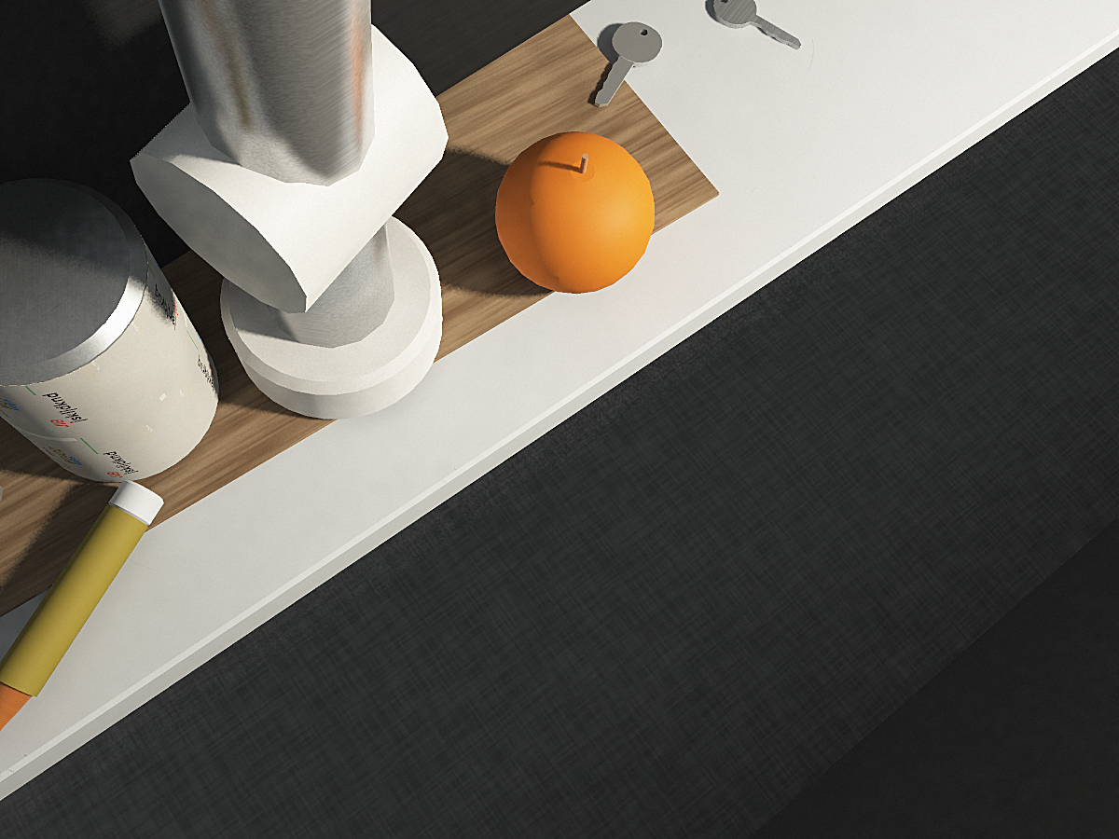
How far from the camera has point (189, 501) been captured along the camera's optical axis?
1.337ft

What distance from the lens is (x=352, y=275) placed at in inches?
13.96

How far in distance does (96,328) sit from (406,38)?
0.654 ft

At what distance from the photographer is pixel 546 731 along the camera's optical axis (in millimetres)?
1138

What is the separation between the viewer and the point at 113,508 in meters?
0.387

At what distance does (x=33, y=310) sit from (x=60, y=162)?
0.072 meters

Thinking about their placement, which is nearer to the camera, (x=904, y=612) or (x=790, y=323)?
(x=904, y=612)

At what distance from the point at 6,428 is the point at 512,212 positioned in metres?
0.224

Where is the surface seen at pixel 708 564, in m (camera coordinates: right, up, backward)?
(0.180, -0.175, -1.222)

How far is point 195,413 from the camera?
0.395 m

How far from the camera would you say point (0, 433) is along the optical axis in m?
0.411

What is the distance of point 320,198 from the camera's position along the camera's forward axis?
297mm

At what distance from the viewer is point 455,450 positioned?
42.7 cm

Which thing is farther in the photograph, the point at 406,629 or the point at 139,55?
the point at 406,629

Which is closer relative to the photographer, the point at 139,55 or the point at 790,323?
the point at 139,55

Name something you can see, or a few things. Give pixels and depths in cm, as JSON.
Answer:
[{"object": "can", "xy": [95, 337], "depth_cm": 31.3}]

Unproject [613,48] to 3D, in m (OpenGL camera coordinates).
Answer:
(0.027, 0.185, -0.504)

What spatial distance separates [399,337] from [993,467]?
3.593 ft
